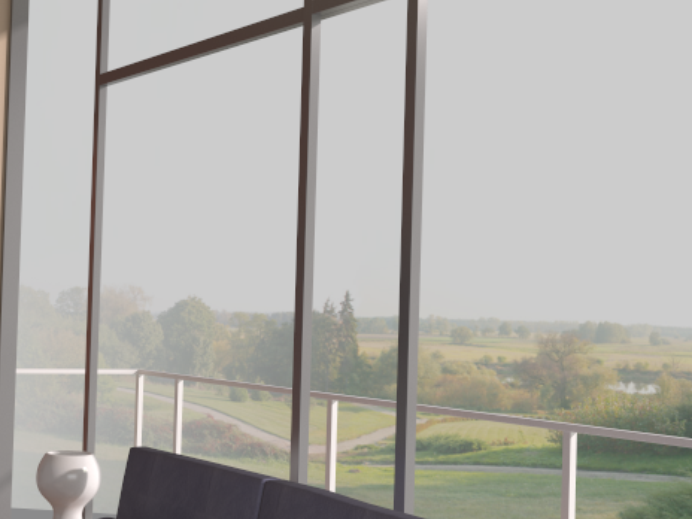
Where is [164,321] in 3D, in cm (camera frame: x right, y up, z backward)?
(-324, -111, -2345)

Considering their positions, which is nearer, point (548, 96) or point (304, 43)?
point (304, 43)

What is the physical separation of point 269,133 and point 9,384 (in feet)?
56.6

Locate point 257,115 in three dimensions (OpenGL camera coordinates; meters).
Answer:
(-1.58, 2.56, -23.48)

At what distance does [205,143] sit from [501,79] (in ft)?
17.3

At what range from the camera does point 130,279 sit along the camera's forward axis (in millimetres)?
23525

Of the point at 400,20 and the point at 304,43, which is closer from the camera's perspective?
the point at 304,43

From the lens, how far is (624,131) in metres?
23.0

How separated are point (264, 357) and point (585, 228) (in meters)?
5.91

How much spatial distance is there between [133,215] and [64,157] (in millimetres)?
1679

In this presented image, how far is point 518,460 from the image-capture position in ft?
75.2

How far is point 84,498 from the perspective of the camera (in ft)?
14.5

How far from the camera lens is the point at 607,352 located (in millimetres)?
22876

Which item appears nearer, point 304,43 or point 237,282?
point 304,43

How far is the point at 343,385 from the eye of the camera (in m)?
23.2

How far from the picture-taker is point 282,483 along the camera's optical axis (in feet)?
11.6

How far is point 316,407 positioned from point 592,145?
651 cm

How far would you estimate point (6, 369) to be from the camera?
21.1ft

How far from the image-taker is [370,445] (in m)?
23.1

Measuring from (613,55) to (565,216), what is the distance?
112 inches

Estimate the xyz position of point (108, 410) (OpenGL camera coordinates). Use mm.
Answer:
(-4268, -2723, -23460)
